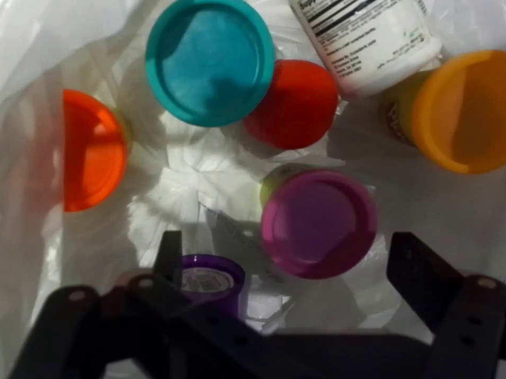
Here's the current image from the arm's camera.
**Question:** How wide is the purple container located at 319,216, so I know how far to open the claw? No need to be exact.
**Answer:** 5cm

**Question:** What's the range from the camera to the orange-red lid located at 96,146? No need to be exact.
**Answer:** 16cm

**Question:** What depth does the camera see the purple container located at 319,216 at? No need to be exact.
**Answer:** 18cm

